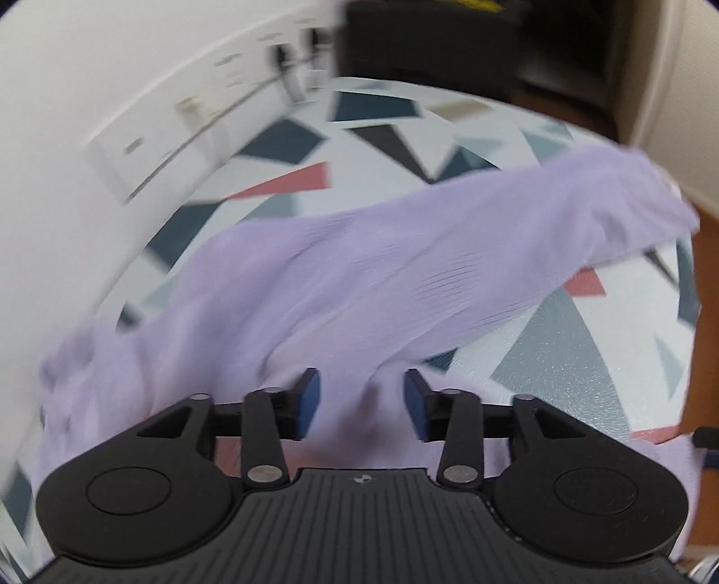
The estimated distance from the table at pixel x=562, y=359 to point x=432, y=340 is 101 millimetres.
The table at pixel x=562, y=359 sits 206 millimetres from the camera.
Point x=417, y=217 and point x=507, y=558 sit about 255 millimetres from each other.
